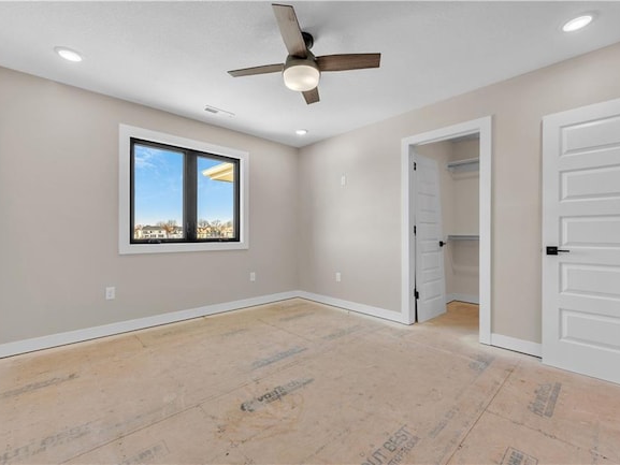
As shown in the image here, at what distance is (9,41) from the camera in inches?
89.8

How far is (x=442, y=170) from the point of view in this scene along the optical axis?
4578mm

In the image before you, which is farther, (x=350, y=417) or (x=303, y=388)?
(x=303, y=388)

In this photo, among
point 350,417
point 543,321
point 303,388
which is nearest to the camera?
point 350,417

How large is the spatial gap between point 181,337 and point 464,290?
417 centimetres

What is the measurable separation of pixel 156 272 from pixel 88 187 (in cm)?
114

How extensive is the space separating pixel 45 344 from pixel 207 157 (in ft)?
8.70

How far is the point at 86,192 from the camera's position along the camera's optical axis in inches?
121

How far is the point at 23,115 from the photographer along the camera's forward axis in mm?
2747

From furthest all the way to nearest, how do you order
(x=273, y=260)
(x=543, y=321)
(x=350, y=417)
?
(x=273, y=260) > (x=543, y=321) > (x=350, y=417)

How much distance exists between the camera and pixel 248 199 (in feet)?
14.4

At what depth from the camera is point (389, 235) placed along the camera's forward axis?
3.73 metres

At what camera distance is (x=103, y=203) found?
3163mm

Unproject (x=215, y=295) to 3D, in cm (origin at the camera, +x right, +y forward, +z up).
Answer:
(-128, 401, -86)

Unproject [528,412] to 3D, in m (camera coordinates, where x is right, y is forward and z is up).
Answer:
(1.32, 1.76, -1.09)

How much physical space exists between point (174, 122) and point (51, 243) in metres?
1.85

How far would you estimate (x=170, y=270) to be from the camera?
143 inches

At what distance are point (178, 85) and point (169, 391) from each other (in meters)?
2.71

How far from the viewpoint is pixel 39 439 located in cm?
159

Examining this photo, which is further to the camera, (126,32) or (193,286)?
(193,286)

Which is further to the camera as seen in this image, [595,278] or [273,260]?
[273,260]

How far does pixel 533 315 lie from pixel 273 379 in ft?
7.58

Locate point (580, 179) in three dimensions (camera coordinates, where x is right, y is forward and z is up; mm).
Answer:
(2150, 2299, 418)
